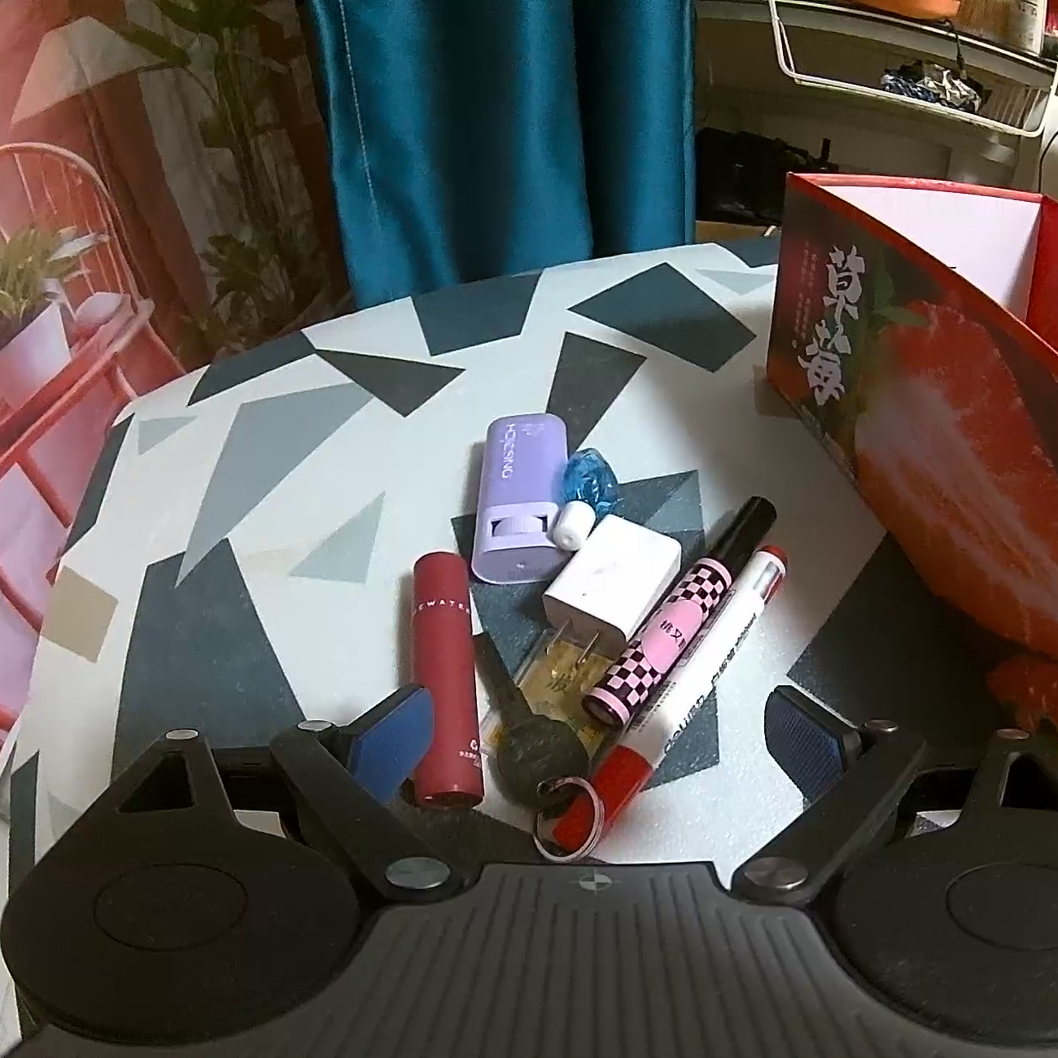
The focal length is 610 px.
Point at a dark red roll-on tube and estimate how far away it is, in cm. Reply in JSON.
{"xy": [447, 780], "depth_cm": 18.5}
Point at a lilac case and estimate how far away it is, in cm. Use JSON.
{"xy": [524, 461], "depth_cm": 27.1}
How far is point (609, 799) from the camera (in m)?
0.183
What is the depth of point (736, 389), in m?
0.336
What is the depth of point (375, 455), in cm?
31.5
